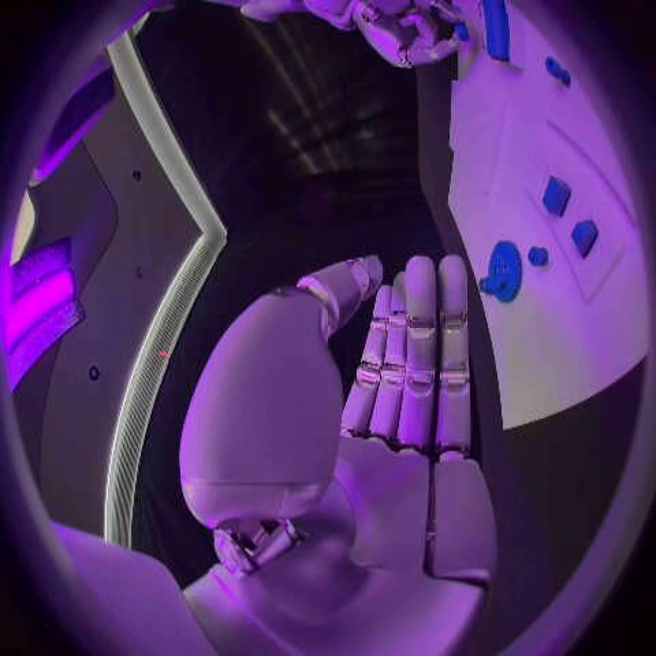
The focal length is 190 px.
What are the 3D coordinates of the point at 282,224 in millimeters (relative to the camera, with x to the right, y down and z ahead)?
(-356, -621, 1284)

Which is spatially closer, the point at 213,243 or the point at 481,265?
the point at 481,265

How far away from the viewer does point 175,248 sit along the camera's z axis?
3.905 feet

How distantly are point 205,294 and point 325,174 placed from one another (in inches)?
47.24

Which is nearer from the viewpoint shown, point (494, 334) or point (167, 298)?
point (494, 334)

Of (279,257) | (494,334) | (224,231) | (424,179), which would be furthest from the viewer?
(224,231)

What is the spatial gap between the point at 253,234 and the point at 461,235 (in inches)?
58.70

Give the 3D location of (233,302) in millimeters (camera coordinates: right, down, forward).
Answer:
(-646, -137, 1138)

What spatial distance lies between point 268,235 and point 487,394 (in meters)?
1.438

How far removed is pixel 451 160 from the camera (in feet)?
0.913

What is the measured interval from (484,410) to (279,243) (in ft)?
4.191

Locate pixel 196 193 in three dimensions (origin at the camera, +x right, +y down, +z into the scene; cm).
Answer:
(-122.5, -99.2, 126.8)

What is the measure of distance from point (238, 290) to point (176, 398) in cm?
77.7

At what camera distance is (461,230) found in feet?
1.030

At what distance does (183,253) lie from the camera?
126.1 cm

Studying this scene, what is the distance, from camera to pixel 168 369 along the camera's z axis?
1.161 m

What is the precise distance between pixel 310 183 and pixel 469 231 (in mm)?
1182

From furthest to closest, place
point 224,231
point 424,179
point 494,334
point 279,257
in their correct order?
1. point 224,231
2. point 279,257
3. point 424,179
4. point 494,334

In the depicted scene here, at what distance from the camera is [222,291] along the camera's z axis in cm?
124.2

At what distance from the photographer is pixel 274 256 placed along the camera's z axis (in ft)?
3.824

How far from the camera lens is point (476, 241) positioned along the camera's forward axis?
0.249 m

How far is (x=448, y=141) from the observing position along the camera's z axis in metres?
0.259

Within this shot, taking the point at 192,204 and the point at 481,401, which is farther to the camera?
the point at 192,204
